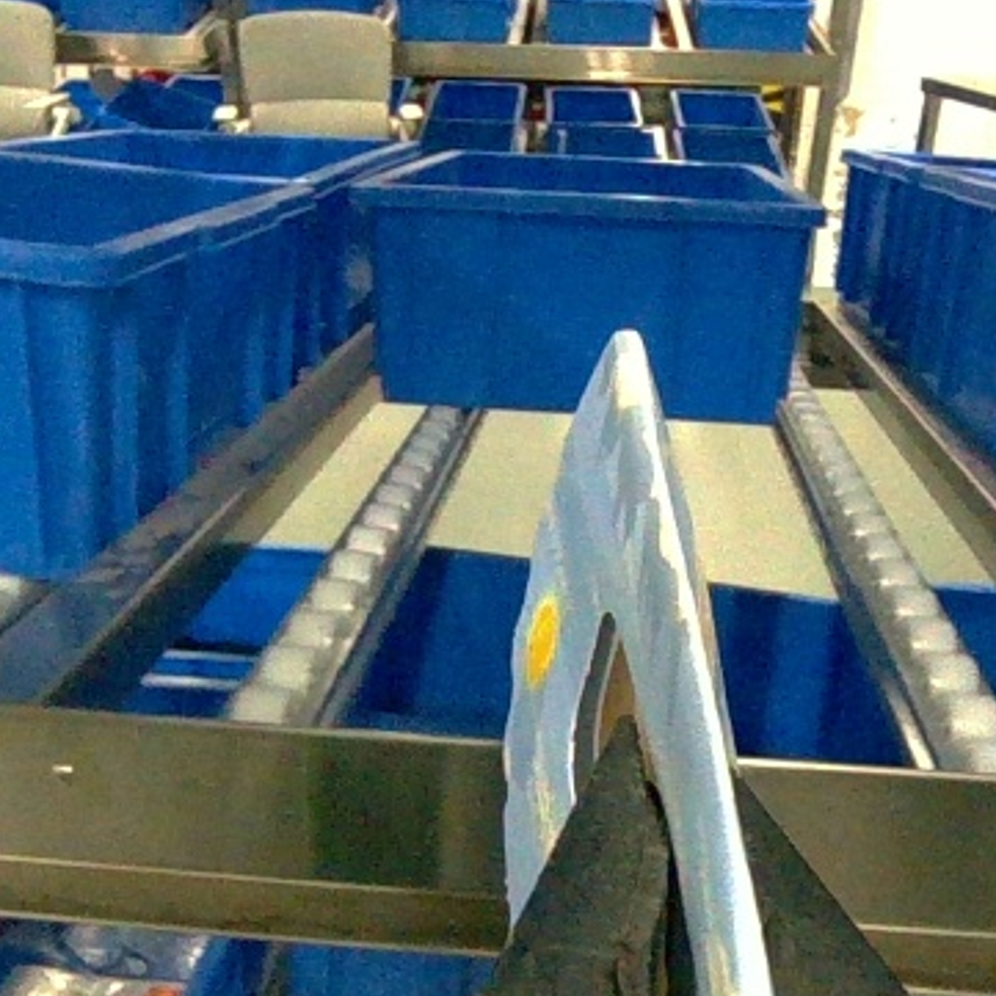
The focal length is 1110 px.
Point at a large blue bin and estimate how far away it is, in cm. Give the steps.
Pixel: (514, 257)
Edge pixels: (380, 274), (798, 297)
Size in the image = √((798 - 380)² + (297 - 274)²) = 419 px
Actual size ≈ 31.3 cm
Depth = focal length × actual size / size in the image = 1110 × 31.3 / 419 = 82.9 cm
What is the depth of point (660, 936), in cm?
8.0
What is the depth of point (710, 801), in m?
0.081
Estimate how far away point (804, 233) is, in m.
0.812
